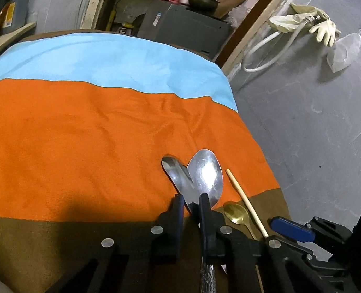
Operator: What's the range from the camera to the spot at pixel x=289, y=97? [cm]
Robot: 58.2 centimetres.
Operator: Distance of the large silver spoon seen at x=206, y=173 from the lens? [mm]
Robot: 139 millimetres.
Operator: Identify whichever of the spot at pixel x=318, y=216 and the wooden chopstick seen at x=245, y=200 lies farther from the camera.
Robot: The spot at pixel x=318, y=216.
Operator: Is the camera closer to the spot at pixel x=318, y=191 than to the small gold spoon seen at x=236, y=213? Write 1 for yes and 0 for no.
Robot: 0
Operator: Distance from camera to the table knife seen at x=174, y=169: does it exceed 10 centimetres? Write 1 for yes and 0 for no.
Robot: 1
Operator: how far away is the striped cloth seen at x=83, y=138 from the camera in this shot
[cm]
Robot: 11.7 centimetres.
